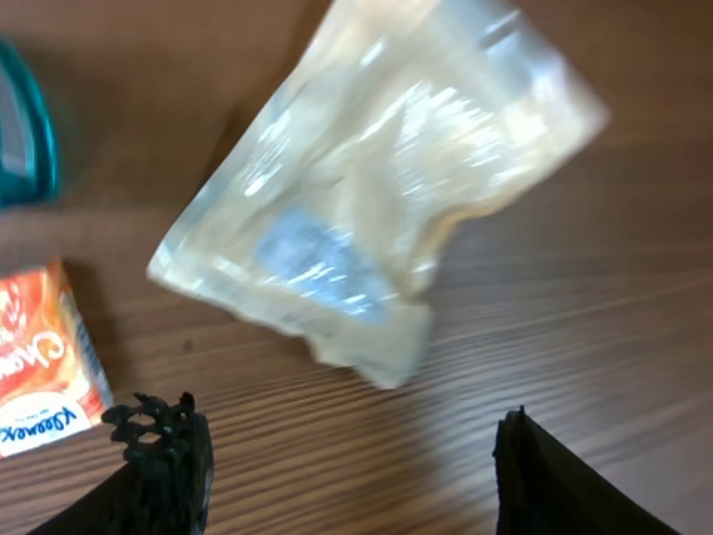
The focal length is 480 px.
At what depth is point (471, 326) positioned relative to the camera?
323 millimetres

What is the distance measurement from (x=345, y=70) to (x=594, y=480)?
0.227 metres

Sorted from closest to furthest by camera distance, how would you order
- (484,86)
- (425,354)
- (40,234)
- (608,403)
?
(40,234) → (484,86) → (425,354) → (608,403)

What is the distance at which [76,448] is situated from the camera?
0.236 meters

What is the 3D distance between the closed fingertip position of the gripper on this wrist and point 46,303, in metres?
0.166

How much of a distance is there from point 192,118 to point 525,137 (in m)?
0.185

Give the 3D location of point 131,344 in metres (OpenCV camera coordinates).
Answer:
(-0.113, 0.038, 0.241)

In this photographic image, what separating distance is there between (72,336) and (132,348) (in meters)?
0.039

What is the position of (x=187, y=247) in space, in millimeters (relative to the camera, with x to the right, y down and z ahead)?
(-83, -10, 238)

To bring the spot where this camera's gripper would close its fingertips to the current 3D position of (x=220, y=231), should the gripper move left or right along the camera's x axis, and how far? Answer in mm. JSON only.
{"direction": "left", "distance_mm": 67}

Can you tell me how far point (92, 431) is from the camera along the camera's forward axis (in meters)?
0.239

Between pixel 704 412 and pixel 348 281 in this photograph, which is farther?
pixel 704 412

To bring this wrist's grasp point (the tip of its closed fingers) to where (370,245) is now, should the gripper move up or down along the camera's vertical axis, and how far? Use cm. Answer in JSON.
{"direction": "up", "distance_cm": 4.5}

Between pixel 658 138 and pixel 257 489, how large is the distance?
387 millimetres

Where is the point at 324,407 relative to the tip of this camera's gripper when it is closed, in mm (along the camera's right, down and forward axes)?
(-19, 50, 192)

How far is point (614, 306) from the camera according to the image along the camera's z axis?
1.239 feet

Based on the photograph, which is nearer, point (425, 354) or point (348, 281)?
point (348, 281)

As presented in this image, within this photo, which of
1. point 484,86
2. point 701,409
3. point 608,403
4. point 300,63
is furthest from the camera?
point 701,409

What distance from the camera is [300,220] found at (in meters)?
0.241

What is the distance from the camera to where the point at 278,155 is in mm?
241

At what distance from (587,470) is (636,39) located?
39.1cm

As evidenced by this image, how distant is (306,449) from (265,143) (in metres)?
0.176

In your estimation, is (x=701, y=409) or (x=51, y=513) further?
(x=701, y=409)

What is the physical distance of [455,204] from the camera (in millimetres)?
278

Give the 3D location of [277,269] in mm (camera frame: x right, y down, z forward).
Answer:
(-39, 1, 239)

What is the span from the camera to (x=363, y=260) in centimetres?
25.2

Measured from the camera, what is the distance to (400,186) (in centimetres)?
26.0
